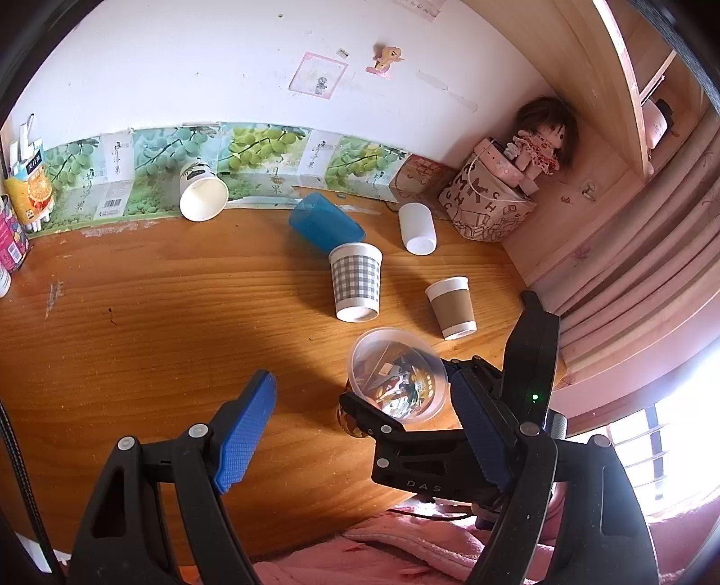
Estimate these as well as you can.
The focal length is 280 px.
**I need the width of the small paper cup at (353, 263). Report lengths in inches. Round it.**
2

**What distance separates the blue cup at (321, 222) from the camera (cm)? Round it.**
37

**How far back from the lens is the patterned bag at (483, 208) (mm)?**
545

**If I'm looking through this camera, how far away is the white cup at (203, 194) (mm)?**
312

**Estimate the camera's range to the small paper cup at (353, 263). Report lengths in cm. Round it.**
34

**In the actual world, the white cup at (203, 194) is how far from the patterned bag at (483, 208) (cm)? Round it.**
54

